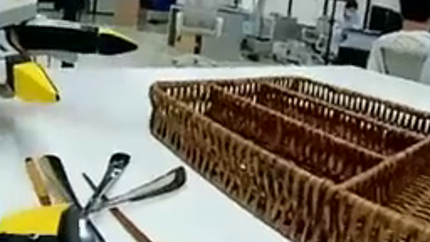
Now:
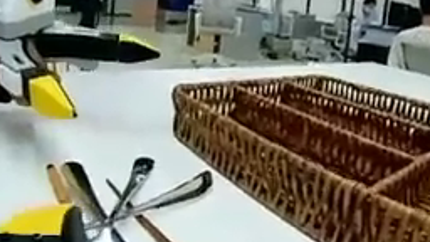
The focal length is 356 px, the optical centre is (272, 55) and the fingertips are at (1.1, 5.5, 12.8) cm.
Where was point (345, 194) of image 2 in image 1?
[313, 190]
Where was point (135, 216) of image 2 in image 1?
[109, 208]
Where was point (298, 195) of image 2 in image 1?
[269, 192]
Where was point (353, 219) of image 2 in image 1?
[322, 215]
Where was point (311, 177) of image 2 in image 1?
[281, 174]
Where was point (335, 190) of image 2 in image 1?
[304, 187]
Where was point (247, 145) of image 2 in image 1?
[221, 142]
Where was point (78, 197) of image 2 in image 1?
[55, 190]
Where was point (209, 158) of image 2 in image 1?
[183, 155]
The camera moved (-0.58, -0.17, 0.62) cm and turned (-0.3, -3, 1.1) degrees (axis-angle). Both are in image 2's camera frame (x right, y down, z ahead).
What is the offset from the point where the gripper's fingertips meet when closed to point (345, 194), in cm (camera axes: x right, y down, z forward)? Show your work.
Match in image 1: (313, 190)
Lens distortion: too large to triangulate
Estimated depth: about 19.7 cm
Right of the camera: about 4.3 cm
Down from the camera: about 8.3 cm
Offset = (right, down, depth) - fingertips = (4.3, 8.3, 19.7) - (1.1, 5.5, 12.8) = (3.2, 2.8, 6.9) cm
Between the fingers? no
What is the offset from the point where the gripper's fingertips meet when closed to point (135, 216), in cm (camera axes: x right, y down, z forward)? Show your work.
Match in image 1: (109, 208)
Lens distortion: too large to triangulate
Estimated depth: about 21.2 cm
Right of the camera: about -9.4 cm
Down from the camera: about 11.0 cm
Offset = (right, down, depth) - fingertips = (-9.4, 11.0, 21.2) - (1.1, 5.5, 12.8) = (-10.5, 5.5, 8.4) cm
Between the fingers? no
